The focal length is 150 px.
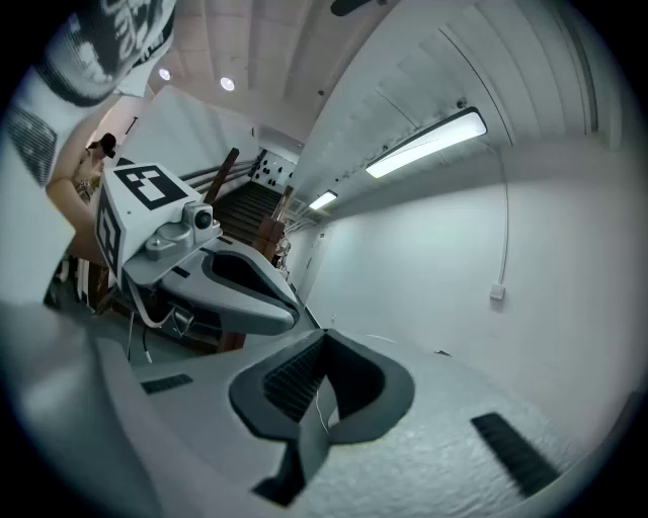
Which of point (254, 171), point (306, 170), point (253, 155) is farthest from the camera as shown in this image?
point (254, 171)

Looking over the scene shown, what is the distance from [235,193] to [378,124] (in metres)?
3.833

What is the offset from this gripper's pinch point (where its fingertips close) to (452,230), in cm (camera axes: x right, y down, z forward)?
(115.9, -28.3, 104.2)

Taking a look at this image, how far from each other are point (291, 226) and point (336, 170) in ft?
11.548

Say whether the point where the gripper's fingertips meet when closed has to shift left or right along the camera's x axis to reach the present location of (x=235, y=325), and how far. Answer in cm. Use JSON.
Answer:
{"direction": "left", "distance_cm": 5.7}

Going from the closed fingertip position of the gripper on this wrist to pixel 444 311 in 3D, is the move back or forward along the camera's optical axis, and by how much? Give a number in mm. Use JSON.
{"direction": "forward", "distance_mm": 881}

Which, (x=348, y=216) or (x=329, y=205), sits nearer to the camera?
(x=348, y=216)

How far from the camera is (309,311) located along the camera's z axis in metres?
3.274

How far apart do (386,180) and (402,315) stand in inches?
79.56

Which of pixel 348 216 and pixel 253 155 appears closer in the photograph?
pixel 348 216

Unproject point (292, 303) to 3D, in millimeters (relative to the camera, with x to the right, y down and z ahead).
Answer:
(-28, 40, 123)

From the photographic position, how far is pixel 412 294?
4.338 feet

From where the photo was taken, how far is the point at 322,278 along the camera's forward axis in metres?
3.290

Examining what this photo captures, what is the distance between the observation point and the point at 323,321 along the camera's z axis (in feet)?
8.432

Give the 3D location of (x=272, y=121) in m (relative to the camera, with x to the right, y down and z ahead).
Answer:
(-1.297, -3.284, 2.924)

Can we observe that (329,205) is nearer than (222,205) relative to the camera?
No

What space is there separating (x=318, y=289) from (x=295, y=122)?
3.890m

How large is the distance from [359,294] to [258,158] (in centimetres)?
549.3

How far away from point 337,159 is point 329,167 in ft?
1.024

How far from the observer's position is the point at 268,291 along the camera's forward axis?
0.130 meters

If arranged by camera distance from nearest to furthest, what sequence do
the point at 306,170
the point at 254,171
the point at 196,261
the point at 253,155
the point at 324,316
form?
the point at 196,261 → the point at 306,170 → the point at 324,316 → the point at 253,155 → the point at 254,171

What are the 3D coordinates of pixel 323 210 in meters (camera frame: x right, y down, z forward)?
(-0.063, -1.290, 4.317)

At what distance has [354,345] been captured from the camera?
0.283 feet

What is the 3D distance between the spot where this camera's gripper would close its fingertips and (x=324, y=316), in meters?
2.695

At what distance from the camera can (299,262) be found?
529.1 centimetres

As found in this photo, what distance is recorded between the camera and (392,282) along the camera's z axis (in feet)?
5.276

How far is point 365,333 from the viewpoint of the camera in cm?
165.5
